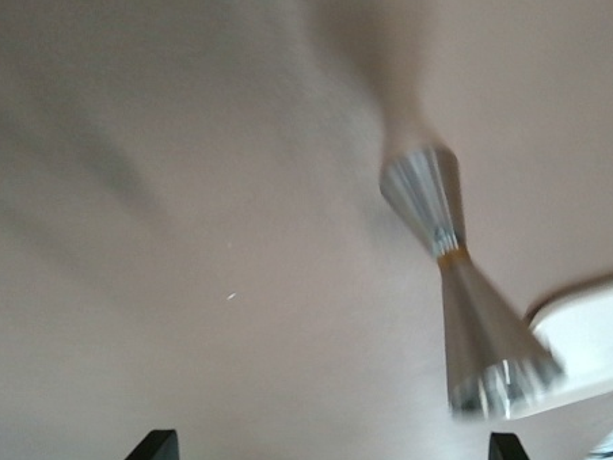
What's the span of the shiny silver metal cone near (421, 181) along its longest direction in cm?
4.9
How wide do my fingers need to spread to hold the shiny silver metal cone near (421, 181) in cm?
3.2
